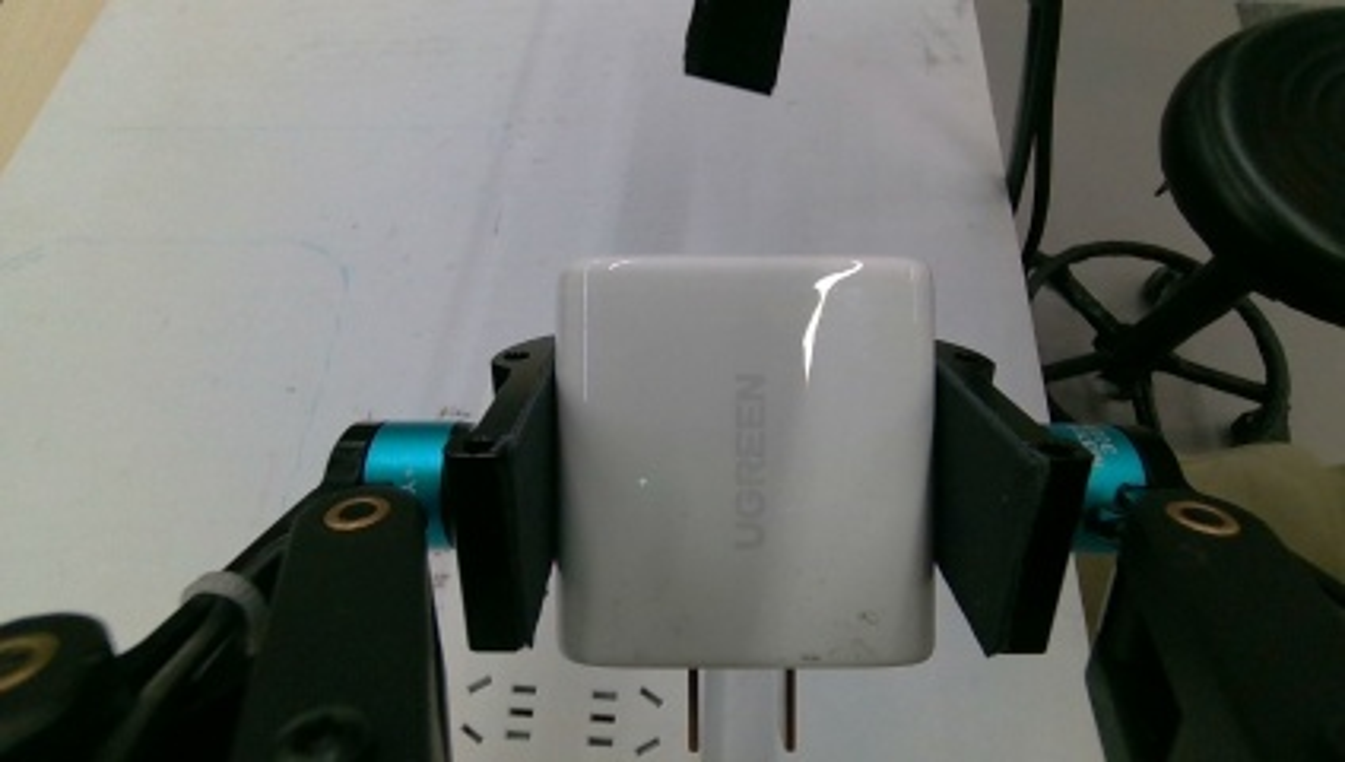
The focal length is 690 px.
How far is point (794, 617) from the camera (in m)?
0.086
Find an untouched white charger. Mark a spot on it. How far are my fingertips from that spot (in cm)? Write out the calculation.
Where the fingertips would meet: at (731, 426), depth ~ 11.4 cm
Untouched white charger: at (743, 363), depth ~ 7.9 cm
Forward = object depth - fingertip depth = 7.9 - 11.4 = -3.5 cm
Right of the fingertips ~ -0.1 cm
Down from the fingertips ~ -0.9 cm
Total distance = sqrt(forward**2 + right**2 + down**2) = sqrt((-3.5)**2 + (-0.1)**2 + (-0.9)**2) = 3.6 cm
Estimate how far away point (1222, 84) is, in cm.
56.6
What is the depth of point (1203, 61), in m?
0.587
